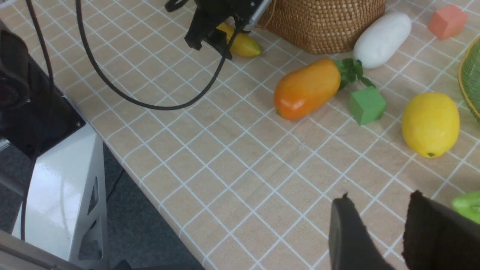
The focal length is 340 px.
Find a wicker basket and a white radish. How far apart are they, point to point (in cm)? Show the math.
Wicker basket: pixel (322, 25), depth ≈ 51.5 cm
White radish: pixel (384, 36), depth ≈ 51.2 cm
Difference in the image plane ≈ 9.3 cm
Depth difference = 51.5 - 51.2 = 0.3 cm
Total distance = √(difference in the image plane² + depth difference²) = √(9.3² + 0.3²) = 9.3 cm
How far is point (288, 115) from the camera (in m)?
0.476
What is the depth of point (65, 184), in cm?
50.8
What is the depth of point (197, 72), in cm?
58.1
